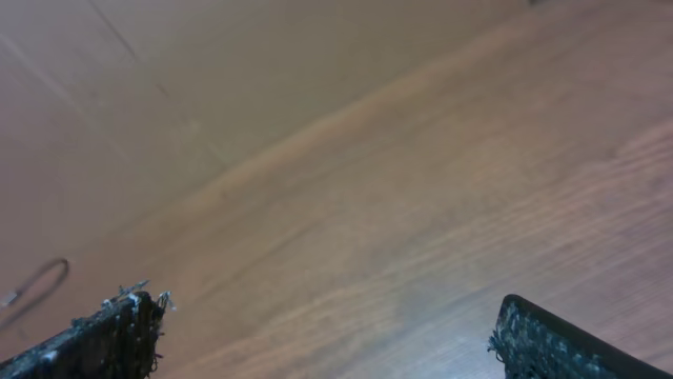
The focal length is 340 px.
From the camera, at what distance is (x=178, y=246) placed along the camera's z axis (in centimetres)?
57.8

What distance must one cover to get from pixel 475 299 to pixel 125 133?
0.612m

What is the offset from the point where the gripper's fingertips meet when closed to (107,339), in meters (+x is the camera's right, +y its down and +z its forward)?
(-0.050, -0.001, -0.020)

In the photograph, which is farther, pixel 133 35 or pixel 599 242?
pixel 133 35

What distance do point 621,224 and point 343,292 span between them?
10.93 inches

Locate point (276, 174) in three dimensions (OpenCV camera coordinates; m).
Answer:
(-0.102, -0.024, 0.606)

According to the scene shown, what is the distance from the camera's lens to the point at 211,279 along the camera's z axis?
1.604 feet

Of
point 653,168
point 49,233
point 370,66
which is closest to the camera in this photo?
point 653,168

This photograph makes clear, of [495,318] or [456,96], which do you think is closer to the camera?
[495,318]

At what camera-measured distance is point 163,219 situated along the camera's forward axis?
66.5cm

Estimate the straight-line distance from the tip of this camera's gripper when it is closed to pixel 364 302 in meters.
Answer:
0.287

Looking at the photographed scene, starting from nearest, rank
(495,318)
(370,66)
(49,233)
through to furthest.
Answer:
(495,318) < (370,66) < (49,233)

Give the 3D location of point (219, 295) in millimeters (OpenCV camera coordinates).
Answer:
(-155, 145, 462)

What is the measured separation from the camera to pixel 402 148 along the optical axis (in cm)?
50.9

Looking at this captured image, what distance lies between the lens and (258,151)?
68.0 centimetres

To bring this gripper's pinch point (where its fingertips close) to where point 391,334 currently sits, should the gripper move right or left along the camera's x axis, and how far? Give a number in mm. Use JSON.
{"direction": "right", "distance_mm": 56}

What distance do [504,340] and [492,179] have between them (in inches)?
13.61

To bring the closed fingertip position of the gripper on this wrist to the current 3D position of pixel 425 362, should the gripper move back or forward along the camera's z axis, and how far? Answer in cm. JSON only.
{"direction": "forward", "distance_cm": 20.7}

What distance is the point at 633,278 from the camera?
0.916ft

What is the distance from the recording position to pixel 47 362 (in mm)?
60

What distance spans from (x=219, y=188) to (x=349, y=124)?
0.276 m

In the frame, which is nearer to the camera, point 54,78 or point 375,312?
point 375,312

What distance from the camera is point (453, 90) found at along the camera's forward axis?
555mm

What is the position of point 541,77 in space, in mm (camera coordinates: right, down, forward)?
(299, -160, 489)

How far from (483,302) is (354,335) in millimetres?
129

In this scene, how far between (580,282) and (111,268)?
2.314 ft

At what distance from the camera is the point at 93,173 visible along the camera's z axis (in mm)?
630
